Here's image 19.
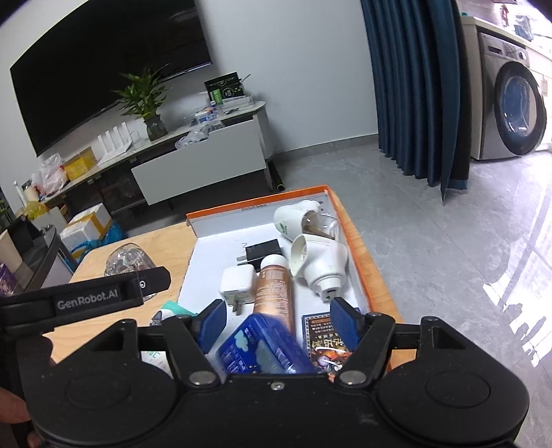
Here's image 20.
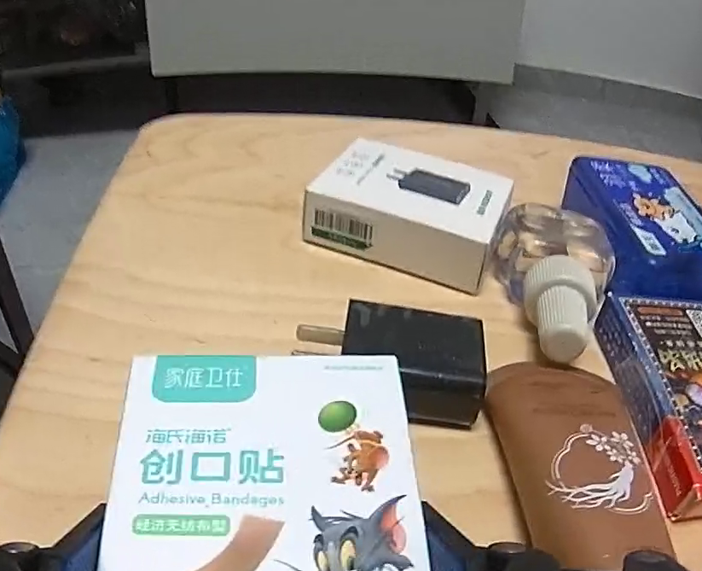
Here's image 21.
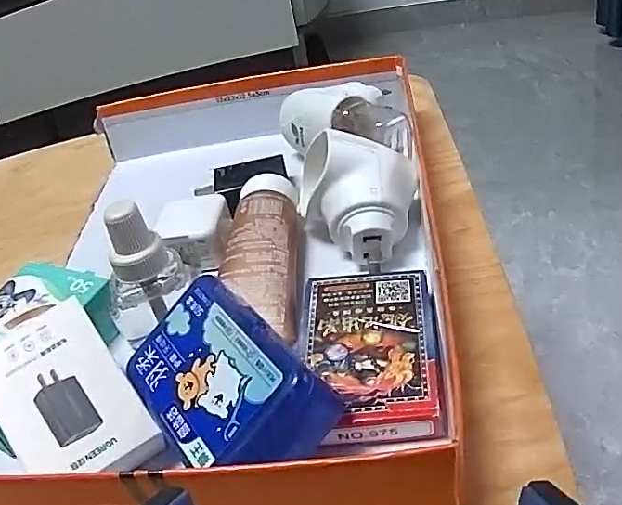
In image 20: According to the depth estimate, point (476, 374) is 18.5 cm from the camera.
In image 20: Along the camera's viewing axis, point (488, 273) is 25.6 cm out.
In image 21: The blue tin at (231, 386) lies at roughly 24.5 cm from the camera.
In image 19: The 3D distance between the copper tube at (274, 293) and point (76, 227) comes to 122.5 cm.
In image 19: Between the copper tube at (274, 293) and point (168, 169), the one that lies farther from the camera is point (168, 169).
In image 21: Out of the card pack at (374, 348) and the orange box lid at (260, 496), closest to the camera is the orange box lid.
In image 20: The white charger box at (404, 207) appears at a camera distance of 24.4 cm.
